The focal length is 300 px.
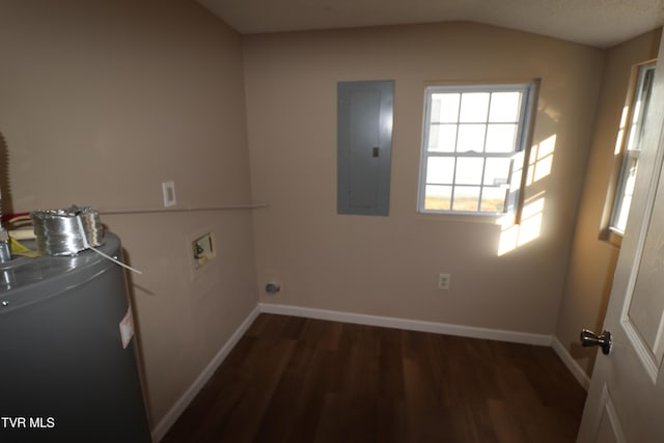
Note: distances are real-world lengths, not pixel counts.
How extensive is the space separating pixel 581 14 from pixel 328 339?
96.6 inches

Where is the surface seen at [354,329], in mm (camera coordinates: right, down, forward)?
(185, 894, 2508)

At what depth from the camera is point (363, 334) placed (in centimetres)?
244

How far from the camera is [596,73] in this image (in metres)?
1.83

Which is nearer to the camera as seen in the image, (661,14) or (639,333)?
(639,333)

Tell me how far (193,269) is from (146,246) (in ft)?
1.27

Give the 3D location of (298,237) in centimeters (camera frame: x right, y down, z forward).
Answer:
(-28, 13, 250)

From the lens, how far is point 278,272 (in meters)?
2.63

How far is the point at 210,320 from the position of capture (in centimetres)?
200

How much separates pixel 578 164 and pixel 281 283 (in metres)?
2.34

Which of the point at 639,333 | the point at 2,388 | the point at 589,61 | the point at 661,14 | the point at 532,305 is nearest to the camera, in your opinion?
the point at 2,388

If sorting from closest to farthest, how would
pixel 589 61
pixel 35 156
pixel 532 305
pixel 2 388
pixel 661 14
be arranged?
1. pixel 2 388
2. pixel 35 156
3. pixel 661 14
4. pixel 589 61
5. pixel 532 305

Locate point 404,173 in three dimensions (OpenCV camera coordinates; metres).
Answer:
(0.52, -0.35, 2.20)

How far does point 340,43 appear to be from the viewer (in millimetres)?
2092

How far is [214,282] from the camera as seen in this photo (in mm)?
2014

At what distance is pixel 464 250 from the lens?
7.38 feet

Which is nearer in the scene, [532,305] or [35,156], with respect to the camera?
[35,156]

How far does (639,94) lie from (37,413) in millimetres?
2632

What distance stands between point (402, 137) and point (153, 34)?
5.06 ft

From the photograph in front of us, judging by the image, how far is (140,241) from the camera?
4.55ft

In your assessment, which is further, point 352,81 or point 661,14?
point 352,81

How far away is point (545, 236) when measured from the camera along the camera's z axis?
2.11m

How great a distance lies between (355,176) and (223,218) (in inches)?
39.2
